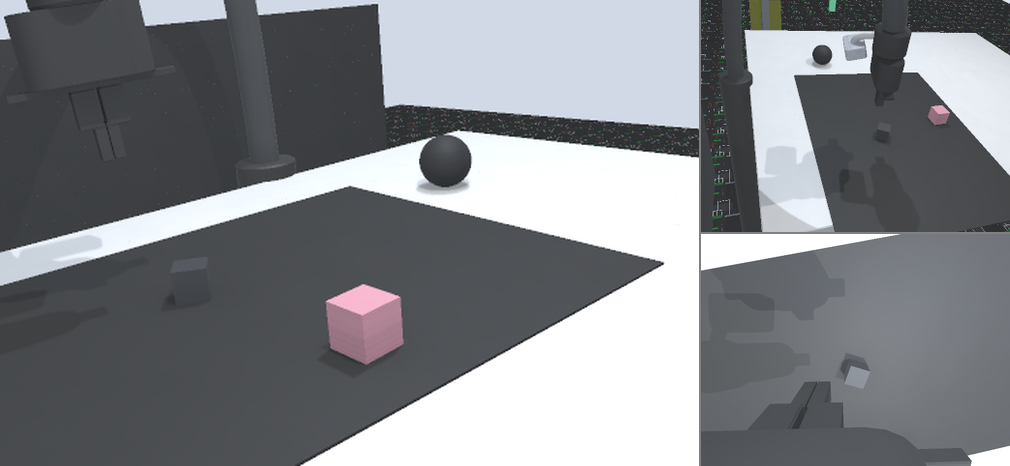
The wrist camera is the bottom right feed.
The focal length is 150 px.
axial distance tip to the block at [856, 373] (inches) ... 3.9
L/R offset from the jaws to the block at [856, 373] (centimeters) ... right 3.3
